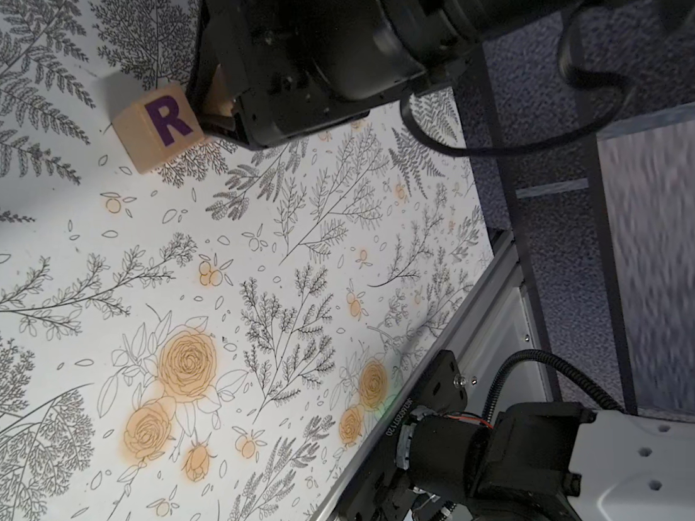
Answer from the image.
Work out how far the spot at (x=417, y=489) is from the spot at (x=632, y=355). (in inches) 15.0 in
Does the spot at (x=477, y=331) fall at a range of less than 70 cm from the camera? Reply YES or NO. YES
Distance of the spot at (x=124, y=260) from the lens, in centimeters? 20.7 cm
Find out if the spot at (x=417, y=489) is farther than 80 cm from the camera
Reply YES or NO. NO
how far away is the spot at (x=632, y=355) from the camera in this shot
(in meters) 0.617 m
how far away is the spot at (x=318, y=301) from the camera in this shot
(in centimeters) 32.2 cm
